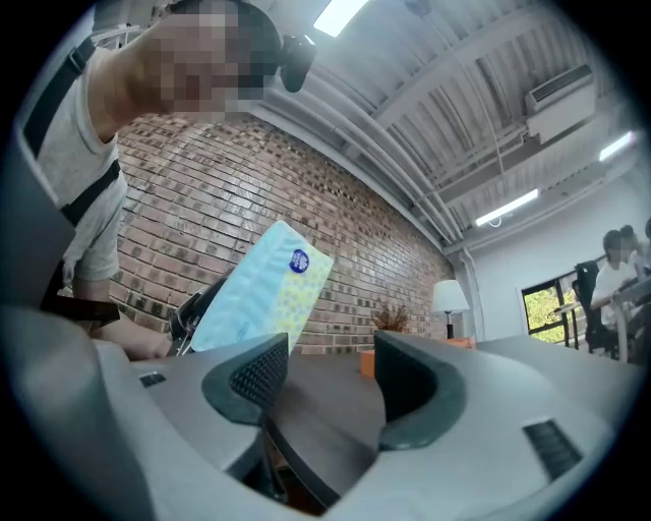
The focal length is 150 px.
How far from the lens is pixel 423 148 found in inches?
63.31

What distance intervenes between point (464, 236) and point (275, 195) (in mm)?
3894

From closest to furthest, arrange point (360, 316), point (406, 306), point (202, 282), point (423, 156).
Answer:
1. point (202, 282)
2. point (360, 316)
3. point (406, 306)
4. point (423, 156)

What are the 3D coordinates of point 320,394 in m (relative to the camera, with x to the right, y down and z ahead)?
(-0.009, 0.210, 0.194)

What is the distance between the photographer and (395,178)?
1659 mm

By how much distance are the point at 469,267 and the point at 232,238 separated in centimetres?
442.3

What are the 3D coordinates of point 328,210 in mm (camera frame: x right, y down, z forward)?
(11, -353, 1073)

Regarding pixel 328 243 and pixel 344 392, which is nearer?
pixel 344 392

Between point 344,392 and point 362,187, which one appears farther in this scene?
point 362,187

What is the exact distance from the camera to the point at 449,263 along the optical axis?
124.95 inches

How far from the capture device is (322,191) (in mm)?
1116

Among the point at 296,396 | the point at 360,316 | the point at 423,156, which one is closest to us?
the point at 296,396

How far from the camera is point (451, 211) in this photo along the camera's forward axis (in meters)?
2.519

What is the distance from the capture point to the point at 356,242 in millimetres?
1132

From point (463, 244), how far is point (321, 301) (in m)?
3.550

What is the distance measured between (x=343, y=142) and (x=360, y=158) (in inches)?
12.59

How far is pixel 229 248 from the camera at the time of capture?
61.6cm

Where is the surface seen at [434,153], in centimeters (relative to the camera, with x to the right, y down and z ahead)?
(151.4, -148.4, 162.8)

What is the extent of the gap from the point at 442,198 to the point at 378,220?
66.75 inches

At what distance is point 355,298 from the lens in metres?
0.940

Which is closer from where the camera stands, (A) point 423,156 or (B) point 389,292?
(B) point 389,292

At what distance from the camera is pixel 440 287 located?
704mm

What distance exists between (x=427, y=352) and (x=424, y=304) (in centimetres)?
189.9
